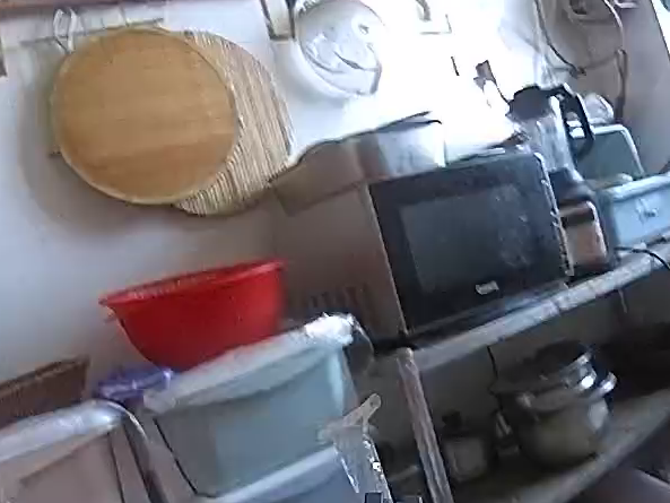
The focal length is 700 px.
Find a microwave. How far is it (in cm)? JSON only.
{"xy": [425, 252], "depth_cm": 114.1}
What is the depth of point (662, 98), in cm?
201.5
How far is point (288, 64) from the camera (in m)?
1.439
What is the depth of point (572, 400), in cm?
134.5
